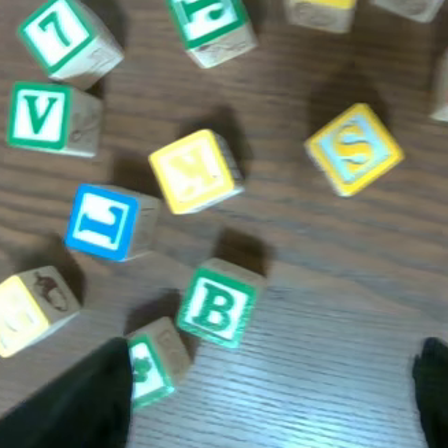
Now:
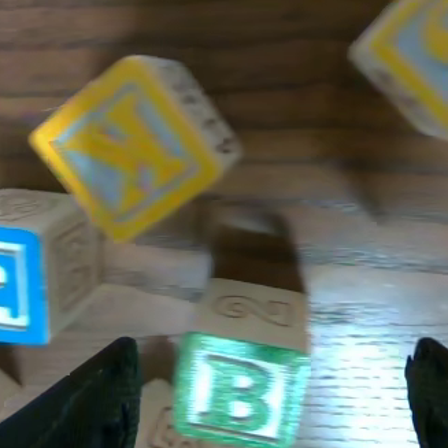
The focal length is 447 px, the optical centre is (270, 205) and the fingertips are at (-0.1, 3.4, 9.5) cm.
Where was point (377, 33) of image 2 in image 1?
[312, 139]
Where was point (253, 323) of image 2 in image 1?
[232, 274]
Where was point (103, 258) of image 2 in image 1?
[155, 235]
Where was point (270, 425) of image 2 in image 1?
[229, 330]
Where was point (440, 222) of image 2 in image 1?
[346, 248]
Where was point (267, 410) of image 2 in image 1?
[229, 321]
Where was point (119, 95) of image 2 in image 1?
[195, 144]
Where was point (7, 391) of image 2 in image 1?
[75, 306]
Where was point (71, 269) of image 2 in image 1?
[142, 230]
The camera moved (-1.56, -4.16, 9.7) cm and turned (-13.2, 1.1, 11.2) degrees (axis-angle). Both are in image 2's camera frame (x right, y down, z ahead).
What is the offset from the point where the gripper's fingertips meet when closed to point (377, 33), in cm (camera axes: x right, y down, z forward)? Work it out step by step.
Same point in image 1: (312, 139)
Lens distortion: small
With the camera's turn undone = (312, 139) rotated by (13.2, -1.1, -11.2) degrees = (281, 22)
Disparity in x = 281 − 377 = -96 px
Pixels from centre = 281 − 270 = 11 px
Depth = (focal length × move right − pixels from centre × move ahead) ÷ disparity = (447 × (-1.56) − 11 × 9.7) ÷ (-96) = (-697.32 − 106.7) ÷ (-96) = -804.02 ÷ (-96) = 8.4 cm
Right of the camera = (x − centre x) × depth ÷ focal length = (377 − 270) × 8.4 ÷ 447 = 2.0 cm
Down from the camera = (y − centre y) × depth ÷ focal length = (33 − 205) × 8.4 ÷ 447 = -3.2 cm
From the fingertips = (right, down, depth) − fingertips = (2.0, -3.2, 8.4) − (-0.1, 3.4, 9.5) = (2.1, -6.6, -1.1) cm
Between the fingers? no
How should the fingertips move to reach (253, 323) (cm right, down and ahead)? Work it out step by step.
Same point in image 1: (232, 274)
Lens distortion: small
With the camera's turn undone = (232, 274) rotated by (13.2, -1.1, -11.2) degrees = (228, 178)
Disparity in y = 178 − 323 = -145 px
Pixels from centre = 178 − 205 = -27 px
Depth = (focal length × move down − pixels from centre × move ahead) ÷ disparity = (447 × (-4.16) − (-27) × 9.7) ÷ (-145) = (-1859.52 − (-261.9)) ÷ (-145) = -1597.62 ÷ (-145) = 11.0 cm
Right of the camera = (x − centre x) × depth ÷ focal length = (253 − 270) × 11.0 ÷ 447 = -0.4 cm
Down from the camera = (y − centre y) × depth ÷ focal length = (323 − 205) × 11.0 ÷ 447 = 2.9 cm
From the fingertips = (right, down, depth) − fingertips = (-0.4, 2.9, 11.0) − (-0.1, 3.4, 9.5) = (-0.3, -0.5, 1.5) cm
Between the fingers? no
